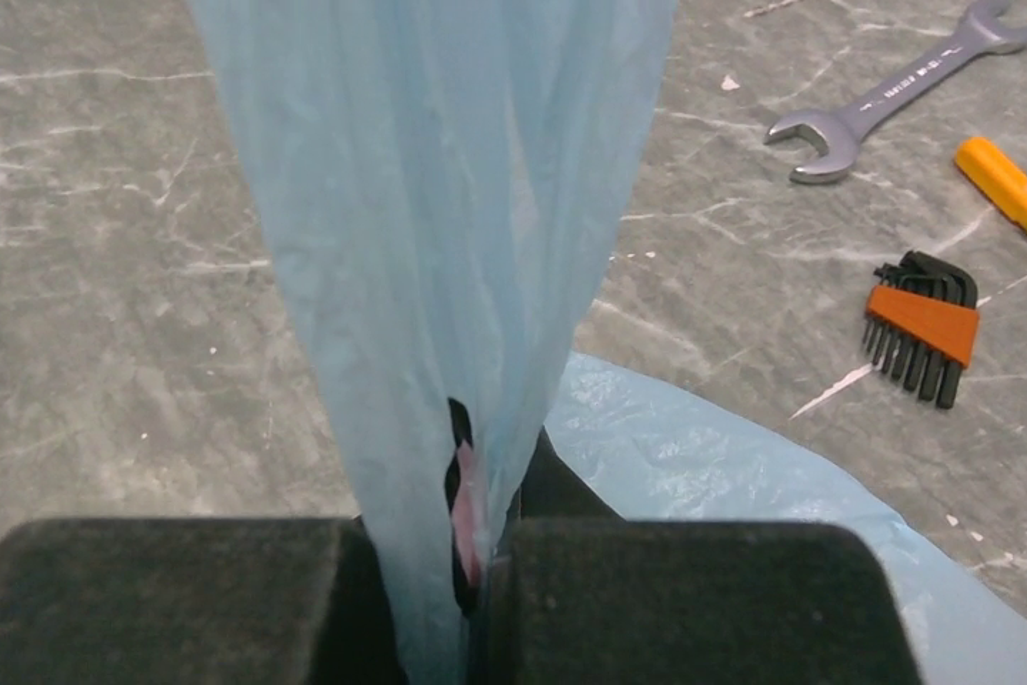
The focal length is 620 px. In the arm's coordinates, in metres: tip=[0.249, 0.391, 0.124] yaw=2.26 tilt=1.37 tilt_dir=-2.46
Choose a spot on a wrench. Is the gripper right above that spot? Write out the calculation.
Wrench: pixel (836, 129)
Spot straight below the gripper: (513, 520)
Offset right in the picture ≈ 0.176 m
Offset up in the picture ≈ 0.212 m
Picture right, in the arm's axes = (cos(yaw), sin(yaw)) = (cos(2.26), sin(2.26)) = (-0.636, 0.772)
Picture up, in the arm's axes = (-sin(yaw), cos(yaw)) = (-0.772, -0.636)
Move = offset right × picture right + offset up × picture up = 0.176 × (-0.636, 0.772) + 0.212 × (-0.772, -0.636) = (-0.276, 0.001) m
Target = tip + move = (0.249, 0.391) + (-0.276, 0.001) = (-0.027, 0.392) m
Distance to move = √((-0.276)² + 0.001²) = 0.276 m
Lined up (within 0.02 m)? 0.276 ≥ 0.02, so no
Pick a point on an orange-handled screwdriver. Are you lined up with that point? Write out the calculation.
Orange-handled screwdriver: pixel (1016, 196)
Spot straight below the gripper: (513, 520)
Offset right in the picture ≈ 0.260 m
Offset up in the picture ≈ 0.164 m
Picture right, in the arm's axes = (cos(yaw), sin(yaw)) = (cos(2.26), sin(2.26)) = (-0.636, 0.772)
Picture up, in the arm's axes = (-sin(yaw), cos(yaw)) = (-0.772, -0.636)
Move = offset right × picture right + offset up × picture up = 0.260 × (-0.636, 0.772) + 0.164 × (-0.772, -0.636) = (-0.292, 0.096) m
Target = tip + move = (0.249, 0.391) + (-0.292, 0.096) = (-0.043, 0.487) m
Distance to move = √((-0.292)² + 0.096²) = 0.307 m
Lined up (within 0.02 m)? 0.307 ≥ 0.02, so no
